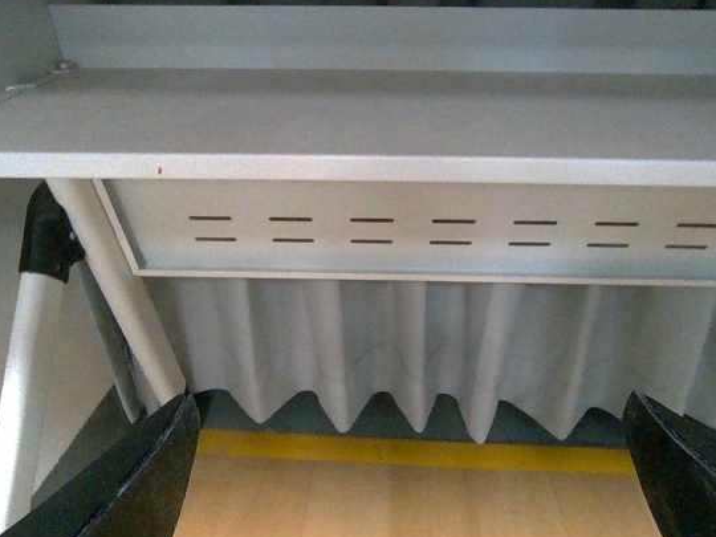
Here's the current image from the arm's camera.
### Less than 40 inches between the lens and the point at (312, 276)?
yes

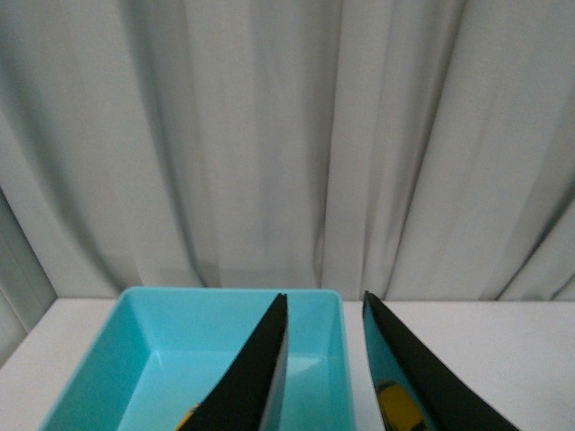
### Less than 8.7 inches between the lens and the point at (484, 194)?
no

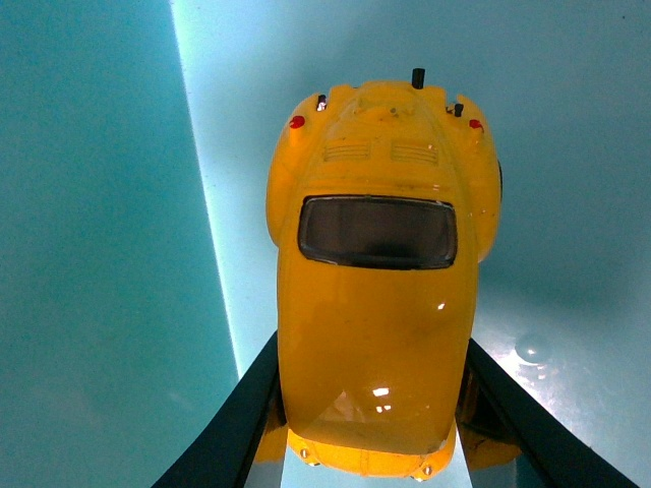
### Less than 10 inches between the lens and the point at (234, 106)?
yes

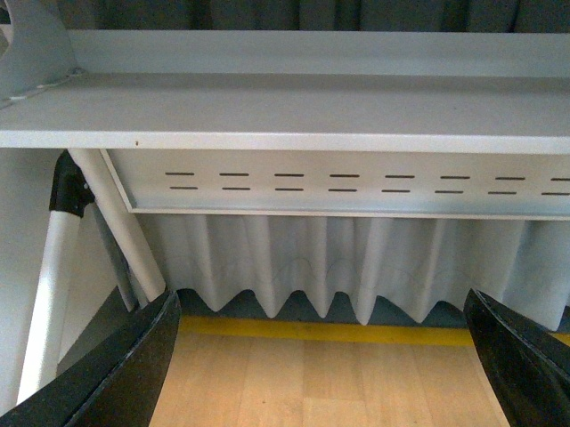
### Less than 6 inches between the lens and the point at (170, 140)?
no

